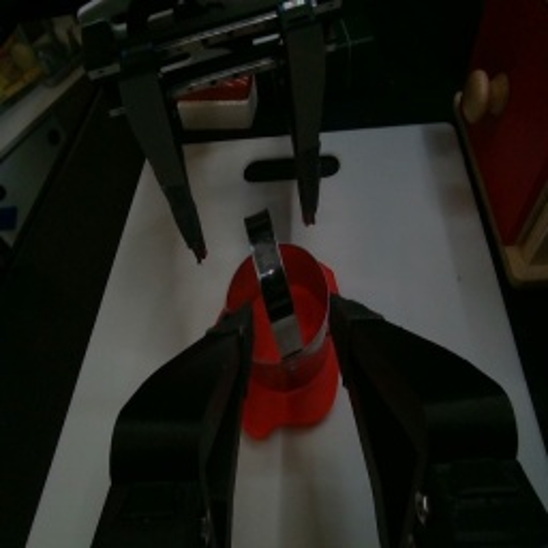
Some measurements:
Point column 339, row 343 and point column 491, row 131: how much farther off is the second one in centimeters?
9.8cm
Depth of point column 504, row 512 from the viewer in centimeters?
6.4cm
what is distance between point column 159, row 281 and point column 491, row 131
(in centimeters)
25.1cm
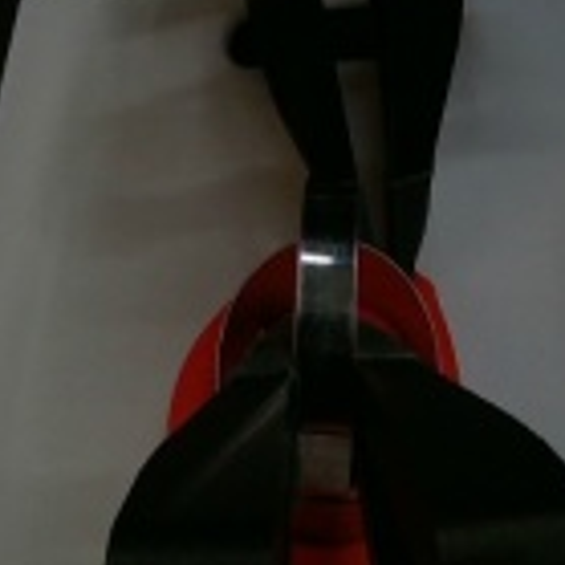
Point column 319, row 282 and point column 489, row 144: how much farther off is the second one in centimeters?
10.8cm
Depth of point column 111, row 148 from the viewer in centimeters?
24.9cm
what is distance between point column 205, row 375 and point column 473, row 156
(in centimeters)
11.2cm
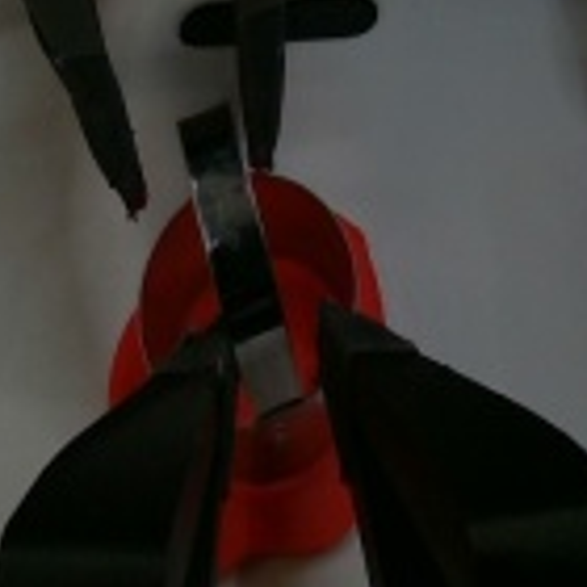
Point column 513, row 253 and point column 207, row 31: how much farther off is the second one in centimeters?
5.4cm
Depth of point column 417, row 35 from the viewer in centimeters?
26.3cm
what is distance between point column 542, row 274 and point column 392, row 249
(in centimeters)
4.8cm
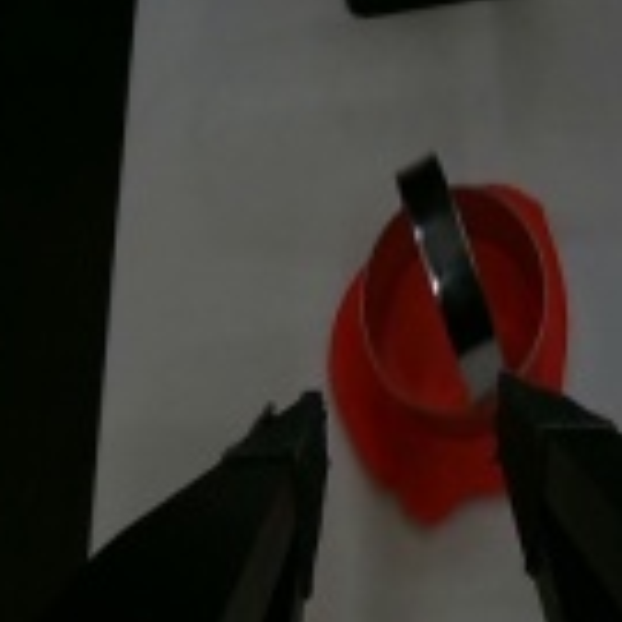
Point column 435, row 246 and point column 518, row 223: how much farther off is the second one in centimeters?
5.3cm
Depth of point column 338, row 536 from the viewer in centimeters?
24.7cm
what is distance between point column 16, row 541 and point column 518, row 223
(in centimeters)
20.4cm
